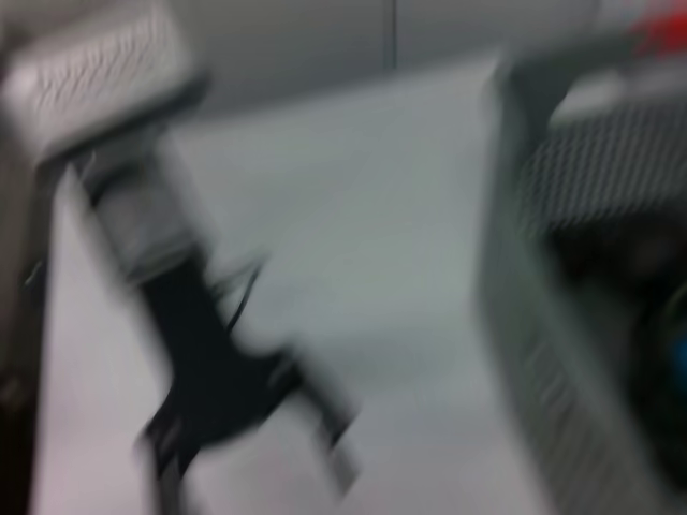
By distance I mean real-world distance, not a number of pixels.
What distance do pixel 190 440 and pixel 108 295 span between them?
30.3cm

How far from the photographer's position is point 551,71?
44.4cm

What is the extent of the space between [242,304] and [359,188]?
0.171m

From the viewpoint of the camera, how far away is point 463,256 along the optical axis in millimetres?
591

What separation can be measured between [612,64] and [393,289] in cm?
24.6

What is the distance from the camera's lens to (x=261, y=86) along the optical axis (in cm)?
85.8

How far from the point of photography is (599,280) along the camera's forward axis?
0.538m

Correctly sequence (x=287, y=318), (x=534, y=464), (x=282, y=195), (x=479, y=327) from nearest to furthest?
(x=534, y=464) → (x=479, y=327) → (x=287, y=318) → (x=282, y=195)

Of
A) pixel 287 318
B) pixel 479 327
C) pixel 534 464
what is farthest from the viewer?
pixel 287 318

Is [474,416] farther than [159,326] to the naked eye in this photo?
Yes

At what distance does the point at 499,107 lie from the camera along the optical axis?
0.448 metres

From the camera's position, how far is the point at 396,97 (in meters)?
0.736

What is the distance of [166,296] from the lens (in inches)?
14.25

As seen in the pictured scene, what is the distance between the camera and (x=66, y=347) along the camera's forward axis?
1.839 feet

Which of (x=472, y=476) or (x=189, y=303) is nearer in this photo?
(x=189, y=303)

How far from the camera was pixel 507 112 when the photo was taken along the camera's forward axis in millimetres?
456

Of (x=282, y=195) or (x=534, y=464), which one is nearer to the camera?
(x=534, y=464)

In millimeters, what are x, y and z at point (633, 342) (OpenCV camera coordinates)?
(223, 64, 515)

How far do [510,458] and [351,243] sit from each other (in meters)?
0.240

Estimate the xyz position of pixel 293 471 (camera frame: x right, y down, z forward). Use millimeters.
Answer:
(-41, 154, 478)

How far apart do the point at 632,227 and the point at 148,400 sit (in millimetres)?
408

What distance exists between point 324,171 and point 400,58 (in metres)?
0.265

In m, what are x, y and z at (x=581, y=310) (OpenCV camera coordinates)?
(0.191, 0.041, 0.541)
